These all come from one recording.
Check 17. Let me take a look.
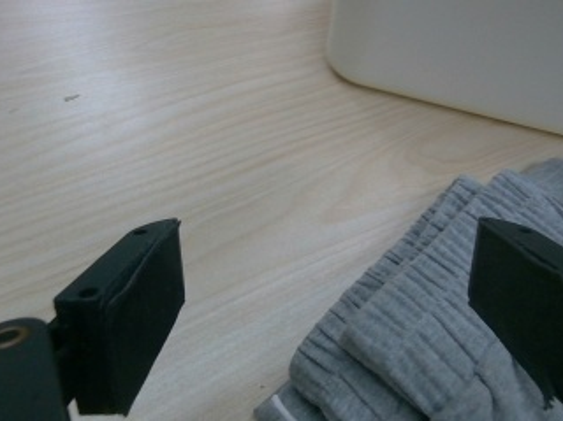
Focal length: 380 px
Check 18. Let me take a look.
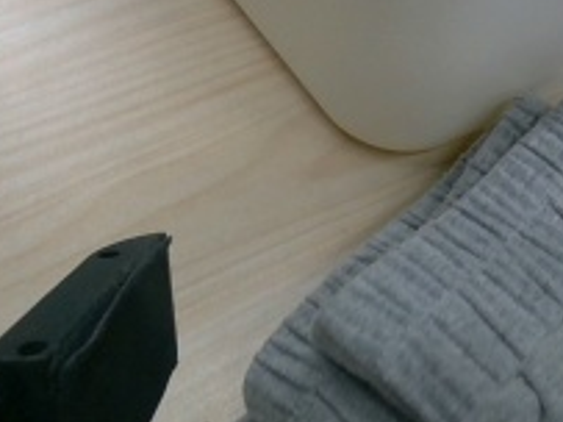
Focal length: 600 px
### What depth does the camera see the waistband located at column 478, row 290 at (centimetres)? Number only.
14.4

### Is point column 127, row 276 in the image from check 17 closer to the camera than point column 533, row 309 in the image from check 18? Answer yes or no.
yes

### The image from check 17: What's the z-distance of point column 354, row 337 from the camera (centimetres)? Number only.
13.1

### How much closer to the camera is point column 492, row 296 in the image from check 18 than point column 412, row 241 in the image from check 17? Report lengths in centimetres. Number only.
4.2

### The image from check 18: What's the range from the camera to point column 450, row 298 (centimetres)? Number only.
14.0

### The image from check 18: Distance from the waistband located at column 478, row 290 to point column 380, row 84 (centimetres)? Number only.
7.4

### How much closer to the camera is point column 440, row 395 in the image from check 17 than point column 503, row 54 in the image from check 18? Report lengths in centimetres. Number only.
5.8

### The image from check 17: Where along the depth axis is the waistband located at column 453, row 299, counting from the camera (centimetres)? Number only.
14.9

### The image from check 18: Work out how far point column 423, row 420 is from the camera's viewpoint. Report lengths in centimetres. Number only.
12.0

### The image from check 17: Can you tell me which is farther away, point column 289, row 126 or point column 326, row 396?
point column 289, row 126

